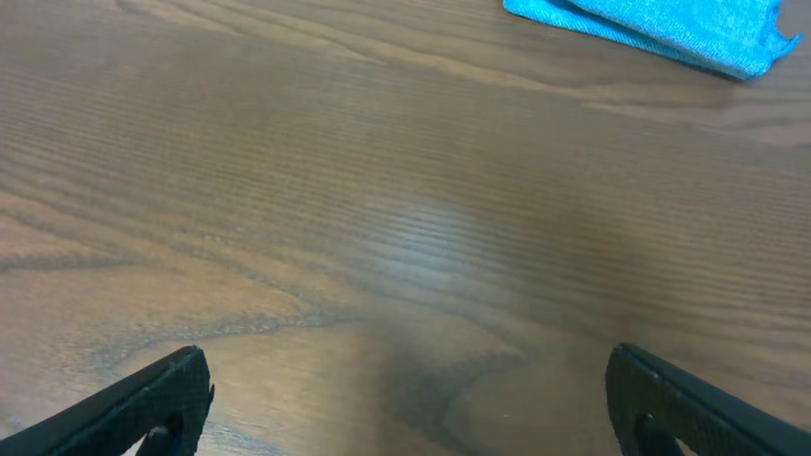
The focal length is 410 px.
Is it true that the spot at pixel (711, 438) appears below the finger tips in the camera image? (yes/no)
Yes.
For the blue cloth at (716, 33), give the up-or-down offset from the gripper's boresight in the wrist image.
3.0 in up.
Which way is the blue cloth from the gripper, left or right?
Right.
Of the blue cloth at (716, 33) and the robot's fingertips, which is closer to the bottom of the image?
The robot's fingertips.
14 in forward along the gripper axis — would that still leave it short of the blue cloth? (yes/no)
No.
